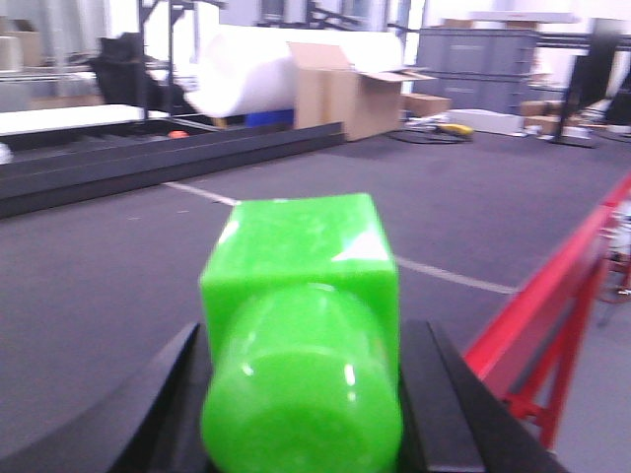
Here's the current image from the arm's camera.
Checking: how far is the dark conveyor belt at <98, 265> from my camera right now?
785mm
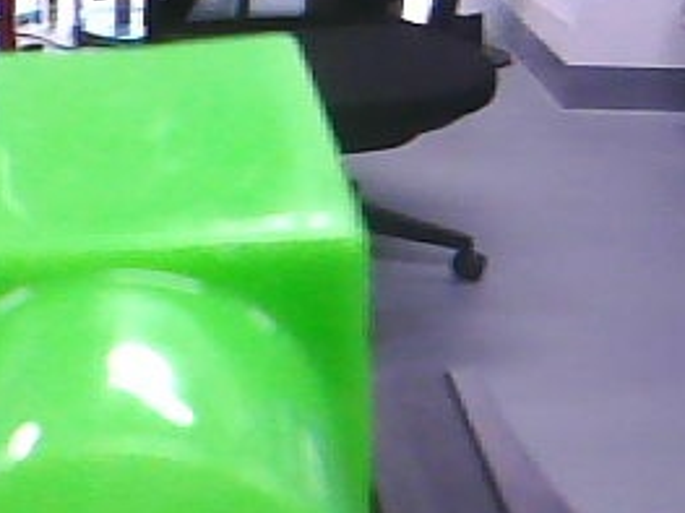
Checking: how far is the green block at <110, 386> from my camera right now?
80mm
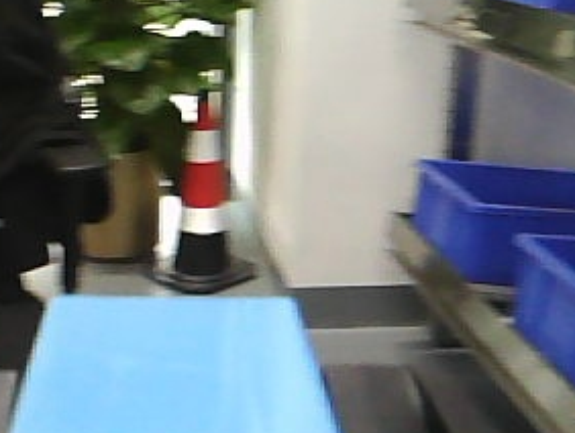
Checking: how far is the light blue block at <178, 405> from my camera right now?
92mm
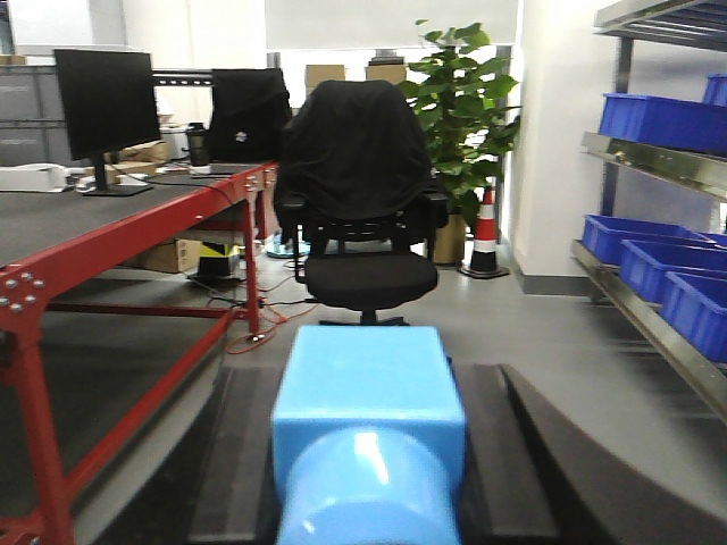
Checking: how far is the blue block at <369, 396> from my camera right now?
85mm
